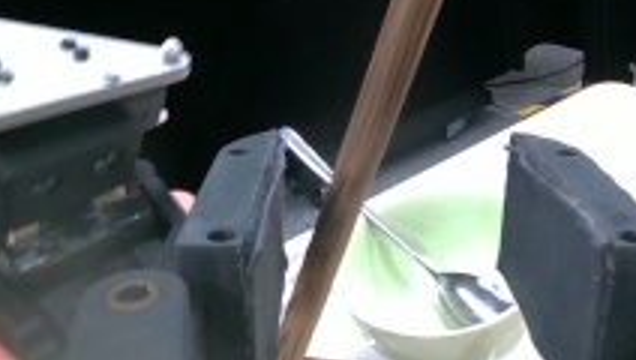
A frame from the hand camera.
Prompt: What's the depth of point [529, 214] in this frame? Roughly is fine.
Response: about 92 millimeters

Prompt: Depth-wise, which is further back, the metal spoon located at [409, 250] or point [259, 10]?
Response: point [259, 10]

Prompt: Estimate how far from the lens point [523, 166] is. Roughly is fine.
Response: about 94 millimeters

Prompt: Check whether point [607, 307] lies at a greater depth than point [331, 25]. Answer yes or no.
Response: no

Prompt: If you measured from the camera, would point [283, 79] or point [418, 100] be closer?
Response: point [283, 79]

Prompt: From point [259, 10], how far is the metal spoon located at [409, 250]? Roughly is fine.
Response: about 1004 millimeters

